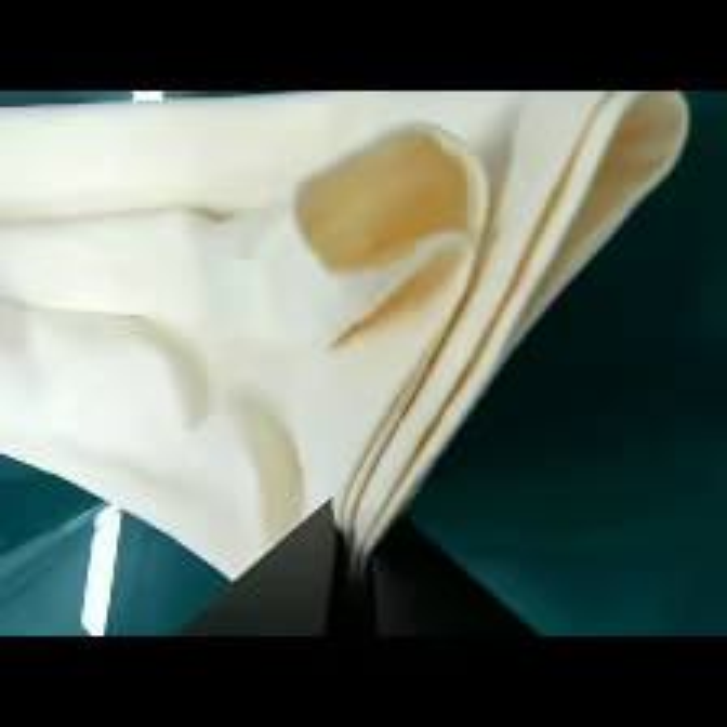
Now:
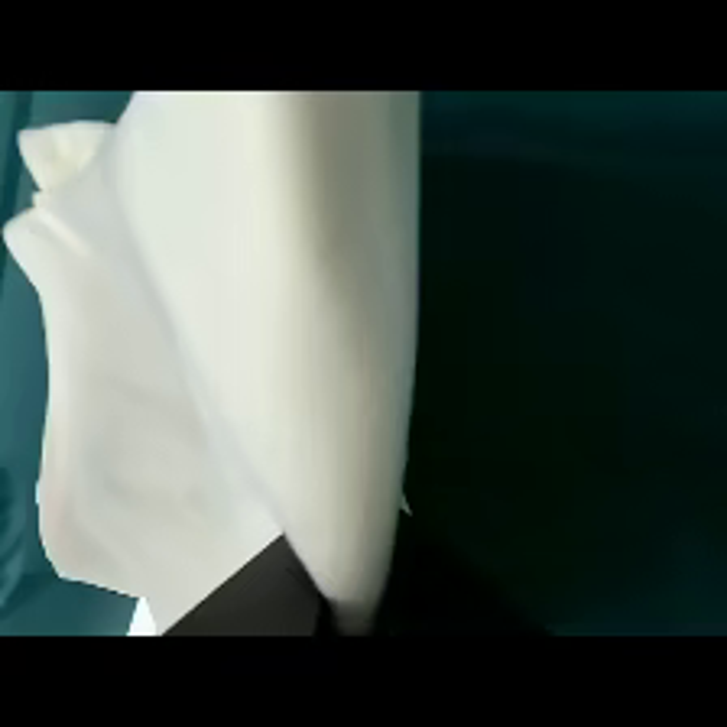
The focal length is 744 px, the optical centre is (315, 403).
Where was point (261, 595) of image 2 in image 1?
on the gripper
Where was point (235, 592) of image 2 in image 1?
on the gripper
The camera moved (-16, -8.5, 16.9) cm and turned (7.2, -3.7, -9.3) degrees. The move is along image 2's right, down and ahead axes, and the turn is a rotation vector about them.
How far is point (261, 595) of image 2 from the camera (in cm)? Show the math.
Same point in image 1: it moves with the camera, so can't triangulate
Depth ~ 13.9 cm
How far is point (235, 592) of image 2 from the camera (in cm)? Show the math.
Same point in image 1: it moves with the camera, so can't triangulate
Depth ~ 14.1 cm
